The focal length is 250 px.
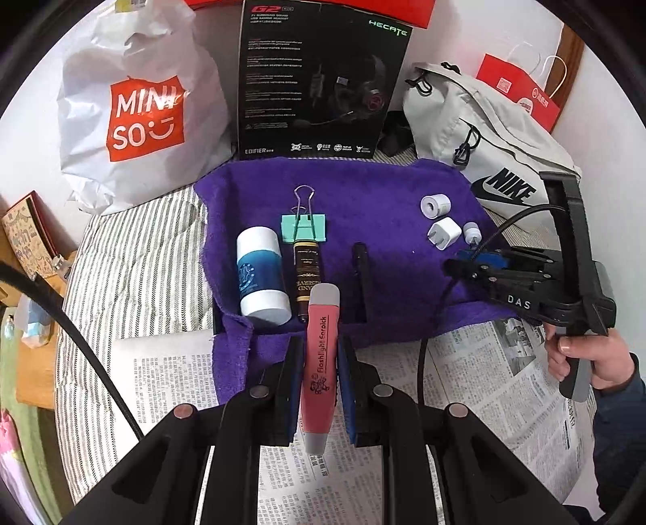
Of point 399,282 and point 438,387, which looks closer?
point 438,387

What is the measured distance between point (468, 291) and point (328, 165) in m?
0.213

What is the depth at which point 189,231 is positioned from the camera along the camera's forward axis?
0.763 feet

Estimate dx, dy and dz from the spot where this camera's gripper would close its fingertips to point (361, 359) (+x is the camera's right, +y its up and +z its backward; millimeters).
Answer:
(34, -27, -55)

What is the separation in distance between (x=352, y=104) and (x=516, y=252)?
27.2 cm

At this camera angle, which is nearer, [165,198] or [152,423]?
[152,423]

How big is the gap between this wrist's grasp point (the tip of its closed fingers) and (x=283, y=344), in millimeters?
29

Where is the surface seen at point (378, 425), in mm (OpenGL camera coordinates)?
(19, -46, -68)

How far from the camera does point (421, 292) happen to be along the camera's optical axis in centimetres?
22.3

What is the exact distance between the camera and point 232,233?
0.684 ft

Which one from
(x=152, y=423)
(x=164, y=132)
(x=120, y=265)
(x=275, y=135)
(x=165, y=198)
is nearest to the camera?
(x=152, y=423)

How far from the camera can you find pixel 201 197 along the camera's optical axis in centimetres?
23.1

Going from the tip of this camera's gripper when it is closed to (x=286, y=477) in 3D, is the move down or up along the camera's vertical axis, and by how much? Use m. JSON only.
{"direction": "down", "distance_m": 0.100}

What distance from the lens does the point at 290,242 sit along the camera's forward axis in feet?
0.752

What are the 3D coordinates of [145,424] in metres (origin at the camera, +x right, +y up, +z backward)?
(-0.130, -0.108, -0.128)

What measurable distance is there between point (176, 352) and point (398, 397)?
6.51 inches

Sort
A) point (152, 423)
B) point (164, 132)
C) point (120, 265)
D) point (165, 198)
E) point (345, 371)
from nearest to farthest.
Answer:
point (345, 371) < point (152, 423) < point (164, 132) < point (120, 265) < point (165, 198)

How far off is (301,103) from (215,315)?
10.71 inches

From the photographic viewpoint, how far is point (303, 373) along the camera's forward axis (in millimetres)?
109

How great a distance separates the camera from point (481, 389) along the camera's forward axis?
180 mm

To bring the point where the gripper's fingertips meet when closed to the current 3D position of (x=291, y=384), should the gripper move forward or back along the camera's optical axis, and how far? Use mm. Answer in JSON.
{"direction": "back", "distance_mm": 48}

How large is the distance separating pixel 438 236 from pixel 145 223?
13.25 inches

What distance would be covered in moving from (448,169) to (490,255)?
0.550 ft

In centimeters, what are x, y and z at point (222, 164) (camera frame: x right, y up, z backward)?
(-13.3, 16.0, -29.6)

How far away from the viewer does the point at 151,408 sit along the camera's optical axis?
0.136 meters

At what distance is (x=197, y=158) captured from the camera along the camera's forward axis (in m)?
0.241
